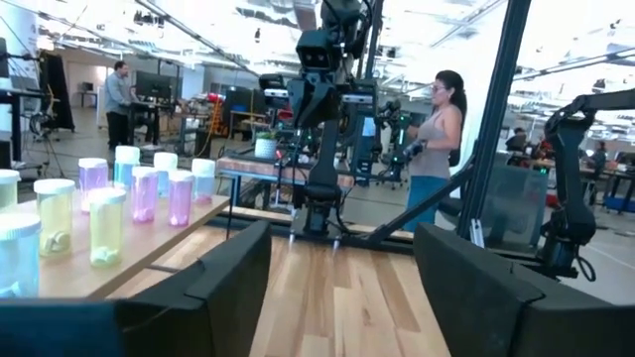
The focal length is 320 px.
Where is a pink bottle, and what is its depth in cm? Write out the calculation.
Location: (182, 178)
Endpoints: (180, 225), (181, 171)
Apparent size = √((181 - 180)² + (225 - 171)²) = 54 px
Physical size ≈ 6.2 cm
Distance from the camera = focal length × physical size / apparent size = 320 × 6.2 / 54 = 36.7 cm
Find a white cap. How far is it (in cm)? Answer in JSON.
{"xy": [50, 186], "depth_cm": 25.6}
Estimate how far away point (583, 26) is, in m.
3.703
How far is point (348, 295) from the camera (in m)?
0.554
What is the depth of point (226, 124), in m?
4.622
